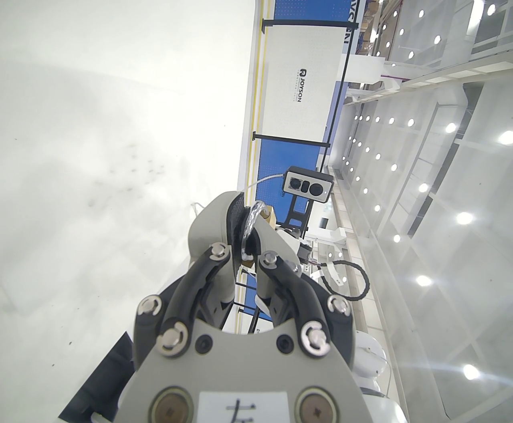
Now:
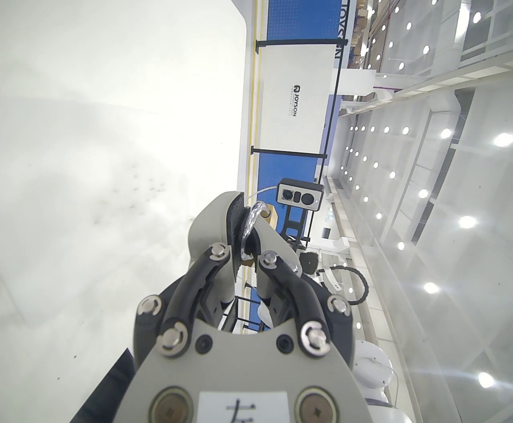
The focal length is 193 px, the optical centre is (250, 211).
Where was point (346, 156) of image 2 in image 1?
[348, 146]
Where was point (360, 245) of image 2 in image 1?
[356, 236]
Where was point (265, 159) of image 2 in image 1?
[267, 145]
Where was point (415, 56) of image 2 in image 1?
[425, 46]
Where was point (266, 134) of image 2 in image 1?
[269, 120]
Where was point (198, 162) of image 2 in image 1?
[200, 145]
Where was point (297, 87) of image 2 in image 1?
[303, 71]
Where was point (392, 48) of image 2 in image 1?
[403, 36]
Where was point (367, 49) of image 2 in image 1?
[377, 36]
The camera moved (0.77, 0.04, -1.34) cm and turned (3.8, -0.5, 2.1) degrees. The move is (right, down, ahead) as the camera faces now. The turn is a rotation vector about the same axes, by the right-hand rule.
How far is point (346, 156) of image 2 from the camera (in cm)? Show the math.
In image 1: (348, 146)
Lens distortion: small
Without the rotation = (348, 146) rotated by (-3.8, 0.5, -2.1) degrees = (346, 156)
Parallax in x = 346 - 346 = 0 px, too small to triangulate
Depth: about 673.7 cm
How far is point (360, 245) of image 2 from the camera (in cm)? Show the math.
In image 1: (356, 236)
Lens distortion: small
Without the rotation = (356, 236) rotated by (-3.8, 0.5, -2.1) degrees = (360, 245)
Parallax in x = 360 - 360 = 0 px, too small to triangulate
Depth: about 611.9 cm
